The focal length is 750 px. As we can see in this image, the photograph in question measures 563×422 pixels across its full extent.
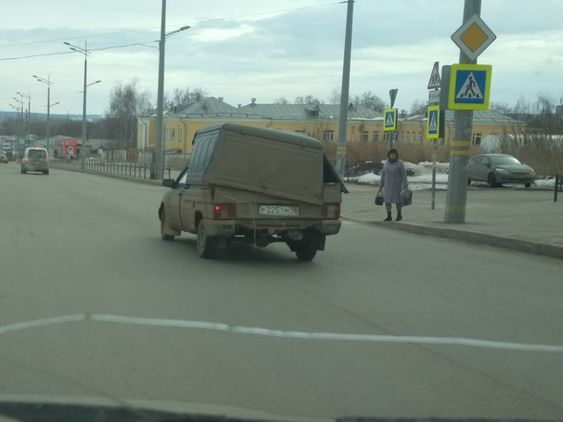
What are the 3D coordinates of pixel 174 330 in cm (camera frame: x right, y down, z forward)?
(-94, 105, 656)

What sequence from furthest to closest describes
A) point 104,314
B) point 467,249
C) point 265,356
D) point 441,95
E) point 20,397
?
point 441,95
point 467,249
point 104,314
point 265,356
point 20,397

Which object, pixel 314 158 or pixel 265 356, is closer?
pixel 265 356

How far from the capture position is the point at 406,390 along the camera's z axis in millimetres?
4983

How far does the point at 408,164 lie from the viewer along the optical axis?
41.8m

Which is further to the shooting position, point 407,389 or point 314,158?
point 314,158

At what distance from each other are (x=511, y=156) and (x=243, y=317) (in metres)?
30.5

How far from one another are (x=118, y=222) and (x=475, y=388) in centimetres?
1263

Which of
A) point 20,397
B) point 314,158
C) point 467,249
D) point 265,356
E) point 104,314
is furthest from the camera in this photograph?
point 467,249

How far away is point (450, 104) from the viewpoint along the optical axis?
624 inches

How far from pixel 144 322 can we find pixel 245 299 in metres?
1.47

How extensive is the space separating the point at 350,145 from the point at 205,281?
137ft

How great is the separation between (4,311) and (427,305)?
14.1 ft

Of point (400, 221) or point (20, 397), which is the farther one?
point (400, 221)

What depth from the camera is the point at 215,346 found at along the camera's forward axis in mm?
6067

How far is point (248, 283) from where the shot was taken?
916cm

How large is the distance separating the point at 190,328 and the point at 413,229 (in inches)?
421

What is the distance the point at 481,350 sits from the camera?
612cm

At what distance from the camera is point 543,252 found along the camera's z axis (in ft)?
40.9

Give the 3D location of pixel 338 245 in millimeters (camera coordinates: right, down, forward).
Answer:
(1045, 635, 13590)

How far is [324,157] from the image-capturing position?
11.4 m

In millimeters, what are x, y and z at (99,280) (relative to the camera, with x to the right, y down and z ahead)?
(-2206, 842, 9127)

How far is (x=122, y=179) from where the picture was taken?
47253 millimetres
